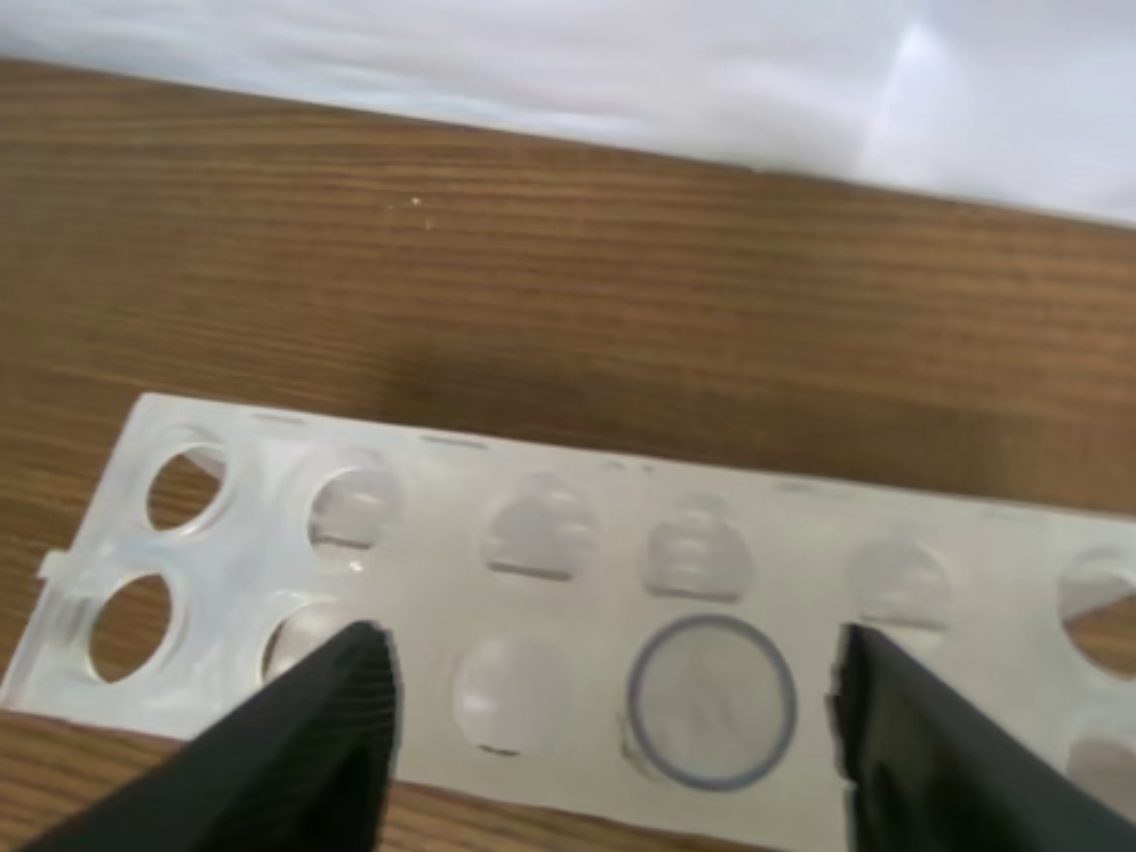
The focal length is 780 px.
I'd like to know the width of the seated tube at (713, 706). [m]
0.025
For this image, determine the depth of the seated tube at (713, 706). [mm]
118
